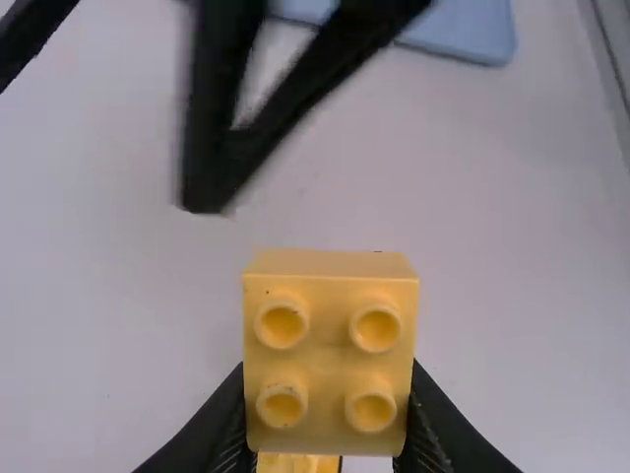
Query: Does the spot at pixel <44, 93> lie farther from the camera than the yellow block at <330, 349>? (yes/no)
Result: yes
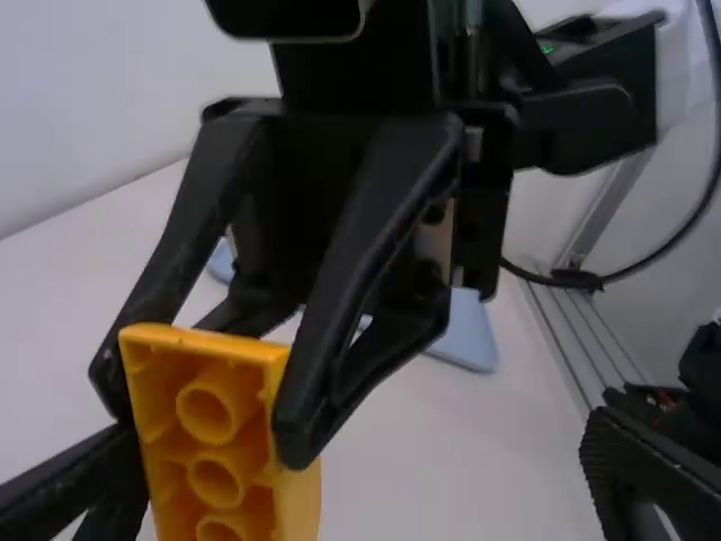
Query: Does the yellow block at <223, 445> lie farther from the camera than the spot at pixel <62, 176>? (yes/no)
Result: no
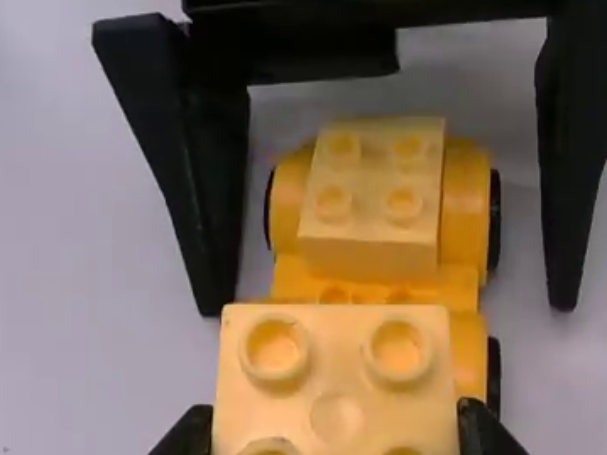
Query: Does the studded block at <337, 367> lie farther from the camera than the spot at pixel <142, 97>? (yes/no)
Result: no
